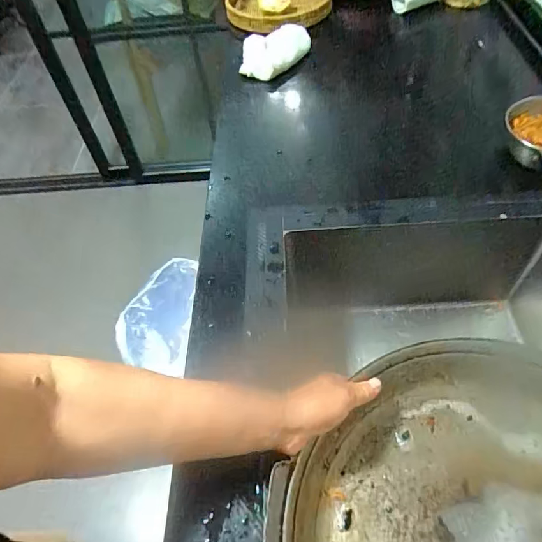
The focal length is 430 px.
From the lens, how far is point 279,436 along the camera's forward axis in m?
0.358

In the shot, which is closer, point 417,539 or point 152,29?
point 417,539

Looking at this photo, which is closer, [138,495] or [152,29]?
[138,495]

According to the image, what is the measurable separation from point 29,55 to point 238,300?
2414 millimetres

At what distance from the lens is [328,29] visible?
95.6 cm

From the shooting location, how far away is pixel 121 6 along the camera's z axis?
5.044 ft

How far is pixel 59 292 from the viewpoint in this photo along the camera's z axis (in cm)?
225.2

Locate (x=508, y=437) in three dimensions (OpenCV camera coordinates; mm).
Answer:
(233, 164, 422)

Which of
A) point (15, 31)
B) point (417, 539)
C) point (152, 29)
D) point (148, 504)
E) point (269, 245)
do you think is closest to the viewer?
point (417, 539)

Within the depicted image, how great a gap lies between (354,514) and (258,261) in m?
0.289

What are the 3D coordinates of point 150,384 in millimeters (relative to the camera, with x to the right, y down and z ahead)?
(-92, 87, 328)

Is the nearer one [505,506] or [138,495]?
[505,506]

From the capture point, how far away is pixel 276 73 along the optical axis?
0.813 metres

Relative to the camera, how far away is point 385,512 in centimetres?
39.5

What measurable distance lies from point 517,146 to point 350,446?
1.493ft

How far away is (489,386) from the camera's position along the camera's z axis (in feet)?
1.451

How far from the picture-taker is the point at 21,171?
2.175 m

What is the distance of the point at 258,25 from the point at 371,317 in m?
0.630

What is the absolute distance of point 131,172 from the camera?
1.761 meters

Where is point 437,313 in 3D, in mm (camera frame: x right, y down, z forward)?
(258, 66, 668)

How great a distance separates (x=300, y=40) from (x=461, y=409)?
723mm

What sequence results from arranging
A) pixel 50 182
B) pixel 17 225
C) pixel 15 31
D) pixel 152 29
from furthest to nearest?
pixel 15 31 → pixel 17 225 → pixel 50 182 → pixel 152 29

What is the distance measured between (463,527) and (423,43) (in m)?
0.989
